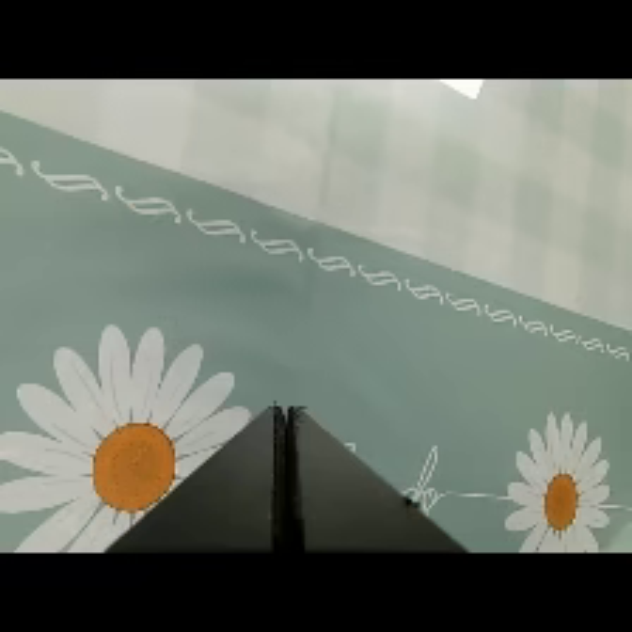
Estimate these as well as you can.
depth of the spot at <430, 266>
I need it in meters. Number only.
0.397
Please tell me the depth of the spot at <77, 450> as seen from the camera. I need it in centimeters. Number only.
27.7
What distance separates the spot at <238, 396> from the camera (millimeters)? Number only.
322
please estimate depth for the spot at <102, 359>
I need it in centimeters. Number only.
28.4
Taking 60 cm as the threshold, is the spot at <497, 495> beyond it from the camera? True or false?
false
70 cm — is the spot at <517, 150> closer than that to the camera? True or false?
true
